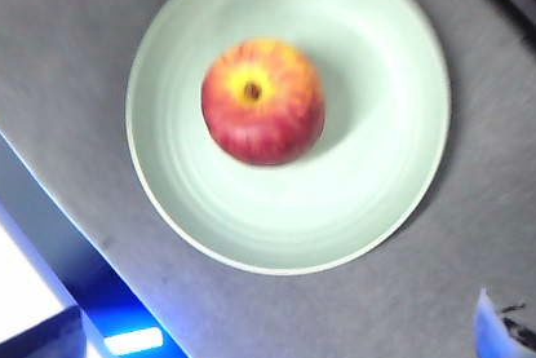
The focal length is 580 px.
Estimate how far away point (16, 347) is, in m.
0.081
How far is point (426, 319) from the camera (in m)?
0.373
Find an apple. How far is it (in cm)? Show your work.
Pixel: (262, 94)
Opposite edges: (263, 38), (263, 164)
Size in pixels = 164 - 38 = 126 px
Real size ≈ 6.9 cm
Distance = focal length * real size / size in pixels = 580 * 6.9 / 126 = 31.8 cm
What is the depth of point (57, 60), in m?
0.400
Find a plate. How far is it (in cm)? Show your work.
Pixel: (302, 217)
Opposite edges: (127, 108), (448, 108)
Size in pixels = 448 - 127 = 321 px
Real size ≈ 20.0 cm
Distance = focal length * real size / size in pixels = 580 * 20.0 / 321 = 36.1 cm
